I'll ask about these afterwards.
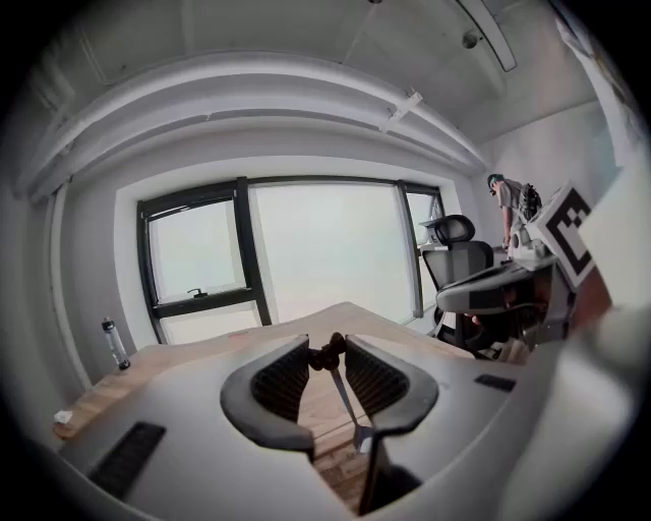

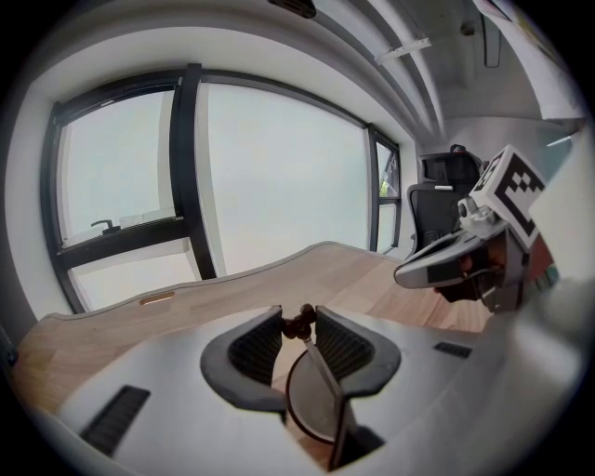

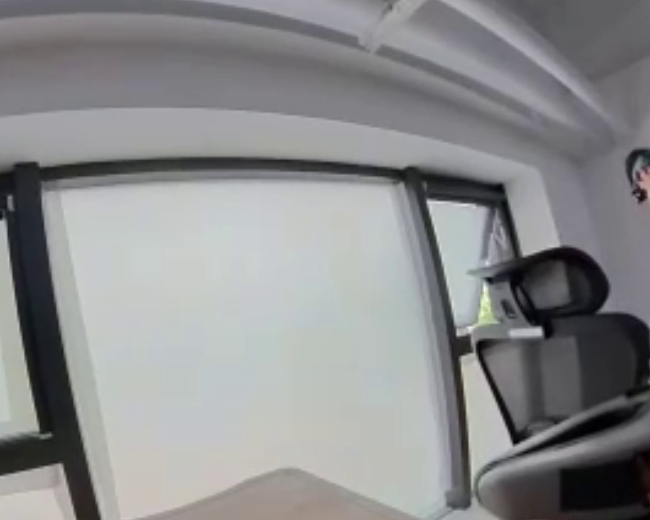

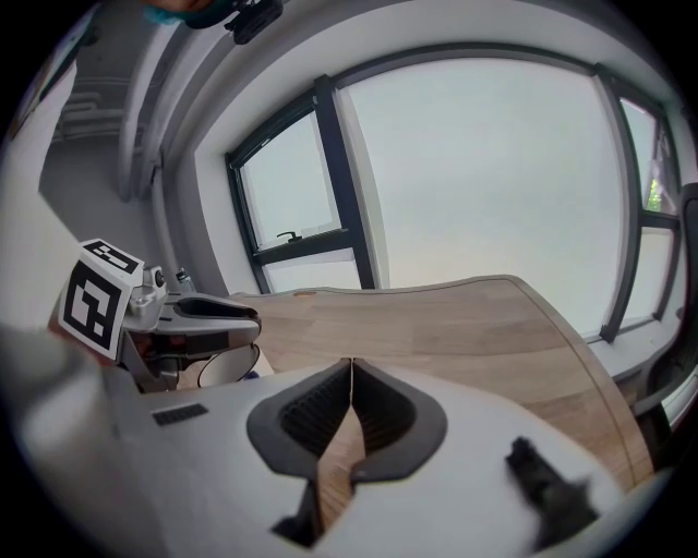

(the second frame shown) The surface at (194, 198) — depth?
54 centimetres
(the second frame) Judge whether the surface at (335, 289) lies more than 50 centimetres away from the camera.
no
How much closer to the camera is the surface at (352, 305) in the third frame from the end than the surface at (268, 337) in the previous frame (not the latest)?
112 centimetres
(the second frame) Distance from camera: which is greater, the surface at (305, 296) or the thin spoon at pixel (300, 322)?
the surface at (305, 296)
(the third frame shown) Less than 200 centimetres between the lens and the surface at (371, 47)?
yes
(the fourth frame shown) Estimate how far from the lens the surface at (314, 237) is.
93 centimetres
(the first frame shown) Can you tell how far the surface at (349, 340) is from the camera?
10 centimetres
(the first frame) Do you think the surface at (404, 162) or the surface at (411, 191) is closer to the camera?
the surface at (404, 162)
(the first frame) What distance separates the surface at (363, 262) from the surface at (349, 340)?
146 centimetres
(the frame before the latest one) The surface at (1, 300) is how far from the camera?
85 centimetres
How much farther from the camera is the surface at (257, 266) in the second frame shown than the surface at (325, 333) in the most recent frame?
57 centimetres
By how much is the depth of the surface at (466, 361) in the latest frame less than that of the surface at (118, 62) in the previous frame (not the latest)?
79 centimetres
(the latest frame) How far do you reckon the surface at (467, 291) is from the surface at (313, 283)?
93 centimetres
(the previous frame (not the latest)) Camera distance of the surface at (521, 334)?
87 centimetres
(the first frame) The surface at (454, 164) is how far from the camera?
161 centimetres
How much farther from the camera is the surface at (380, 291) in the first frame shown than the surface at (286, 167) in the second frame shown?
70 centimetres
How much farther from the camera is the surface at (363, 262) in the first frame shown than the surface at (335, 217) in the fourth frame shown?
61 centimetres
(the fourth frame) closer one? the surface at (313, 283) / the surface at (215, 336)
the surface at (215, 336)
